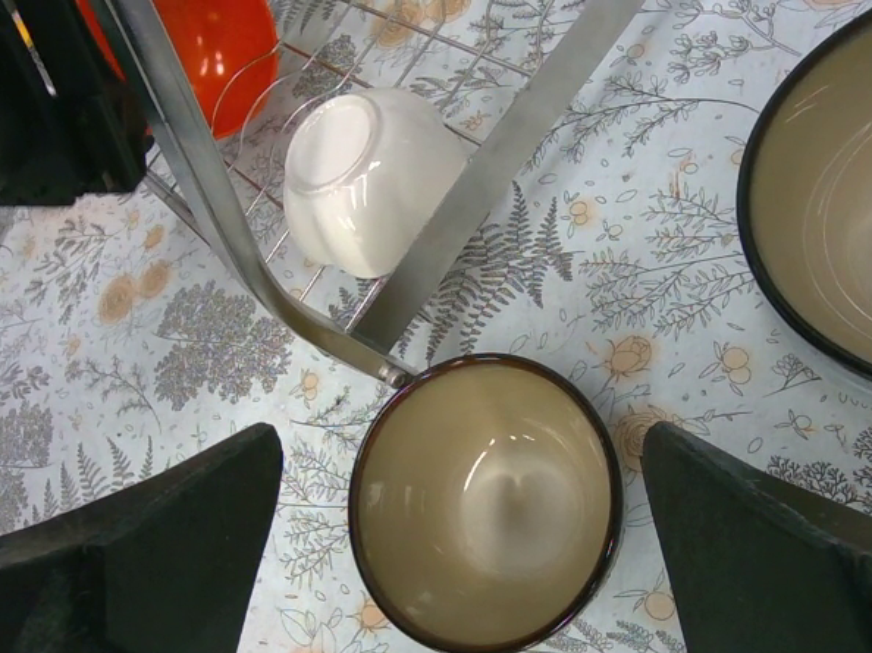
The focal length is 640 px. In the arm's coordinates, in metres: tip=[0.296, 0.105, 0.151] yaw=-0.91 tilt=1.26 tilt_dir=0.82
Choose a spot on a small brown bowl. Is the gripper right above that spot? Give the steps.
Small brown bowl: pixel (486, 483)
Going straight down, the gripper lands at: (604, 499)
Offset right in the picture ≈ -0.056 m
Offset up in the picture ≈ 0.012 m
Picture right, in the arm's axes = (cos(yaw), sin(yaw)) = (cos(-0.91), sin(-0.91)) = (0.614, -0.790)
Picture up, in the arm's axes = (-sin(yaw), cos(yaw)) = (0.790, 0.614)
Move = offset right × picture right + offset up × picture up = -0.056 × (0.614, -0.790) + 0.012 × (0.790, 0.614) = (-0.025, 0.052) m
Goal = tip + move = (0.296, 0.105) + (-0.025, 0.052) = (0.271, 0.157) m
Distance to move = √((-0.025)² + 0.052²) = 0.058 m
Lined up (within 0.02 m)? 0.058 ≥ 0.02, so no
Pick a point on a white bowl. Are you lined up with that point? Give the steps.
White bowl: pixel (378, 157)
Going straight down, the gripper lands at: (604, 499)
Offset right in the picture ≈ -0.072 m
Offset up in the picture ≈ 0.144 m
Picture right, in the arm's axes = (cos(yaw), sin(yaw)) = (cos(-0.91), sin(-0.91)) = (0.614, -0.790)
Picture up, in the arm's axes = (-sin(yaw), cos(yaw)) = (0.790, 0.614)
Move = offset right × picture right + offset up × picture up = -0.072 × (0.614, -0.790) + 0.144 × (0.790, 0.614) = (0.070, 0.145) m
Goal = tip + move = (0.296, 0.105) + (0.070, 0.145) = (0.366, 0.250) m
Distance to move = √(0.070² + 0.145²) = 0.161 m
Lined up (within 0.02 m)? 0.161 ≥ 0.02, so no
